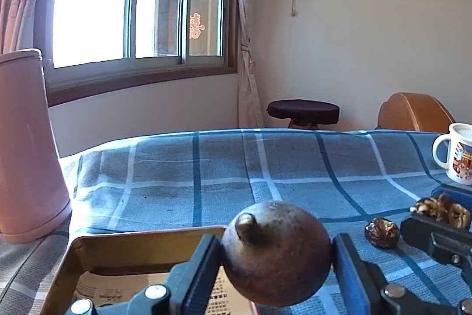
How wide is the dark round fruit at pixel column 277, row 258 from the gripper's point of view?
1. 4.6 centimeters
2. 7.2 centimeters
1
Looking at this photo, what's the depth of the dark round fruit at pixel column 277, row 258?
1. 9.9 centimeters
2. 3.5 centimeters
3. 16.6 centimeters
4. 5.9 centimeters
1
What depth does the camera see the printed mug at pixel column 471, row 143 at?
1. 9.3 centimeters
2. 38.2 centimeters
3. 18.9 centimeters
2
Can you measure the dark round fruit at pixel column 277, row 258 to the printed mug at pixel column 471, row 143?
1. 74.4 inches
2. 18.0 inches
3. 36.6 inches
2
